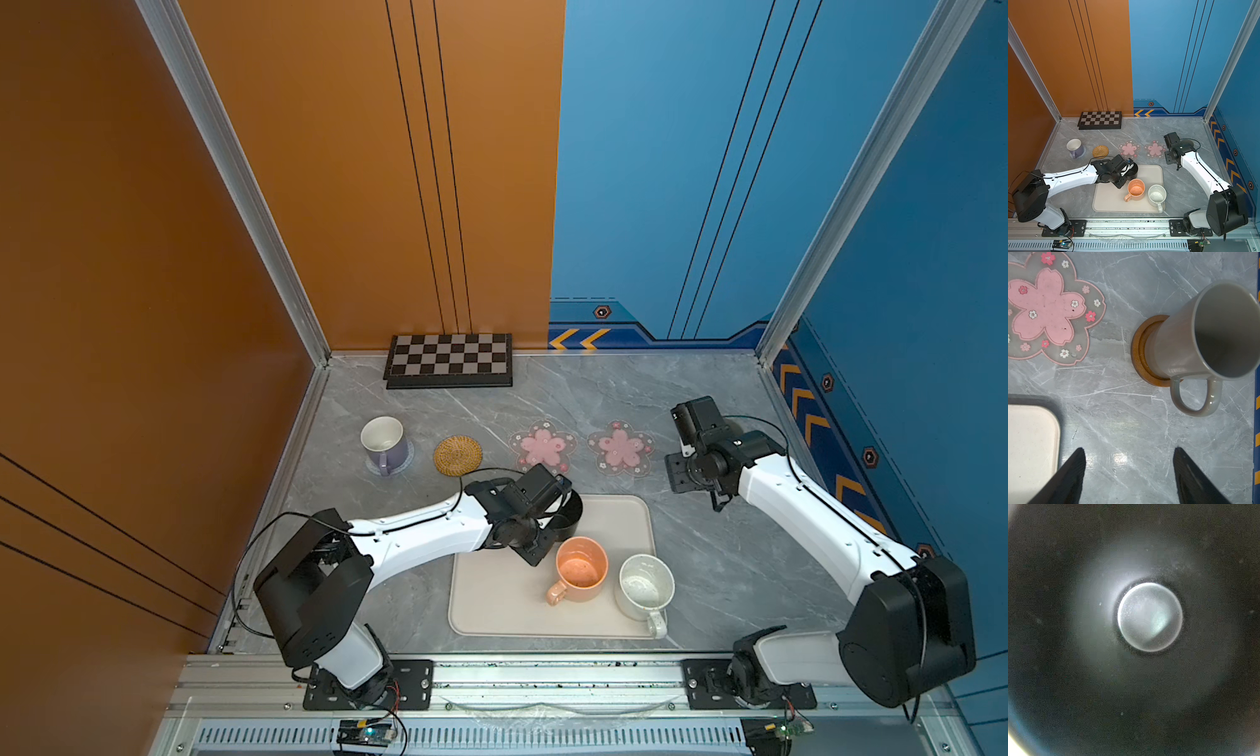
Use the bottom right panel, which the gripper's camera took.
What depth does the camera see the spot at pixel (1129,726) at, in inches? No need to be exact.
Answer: Roughly 3 inches from the viewpoint.
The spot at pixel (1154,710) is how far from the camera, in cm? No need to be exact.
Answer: Around 9 centimeters.
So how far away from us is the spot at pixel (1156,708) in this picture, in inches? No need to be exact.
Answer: Close to 4 inches.
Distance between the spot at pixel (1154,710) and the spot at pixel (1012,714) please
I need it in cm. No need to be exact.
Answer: Close to 7 centimeters.
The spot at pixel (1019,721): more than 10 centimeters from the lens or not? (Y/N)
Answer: N
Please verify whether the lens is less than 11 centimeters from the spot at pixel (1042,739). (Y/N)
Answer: Y
